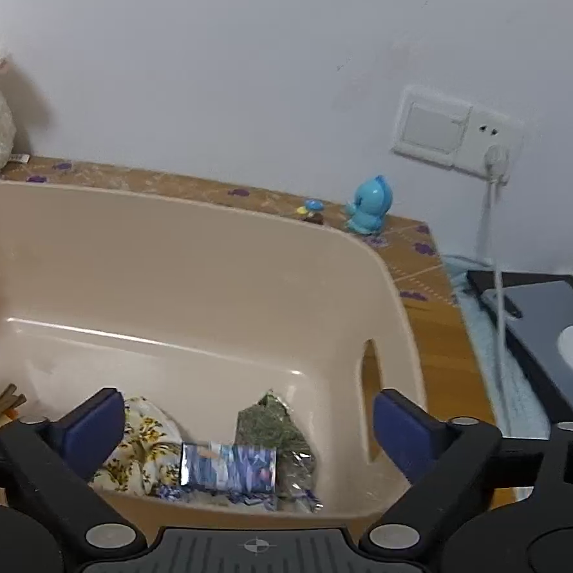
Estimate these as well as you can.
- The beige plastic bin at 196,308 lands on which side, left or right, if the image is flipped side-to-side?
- right
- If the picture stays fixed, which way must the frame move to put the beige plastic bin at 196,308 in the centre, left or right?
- left
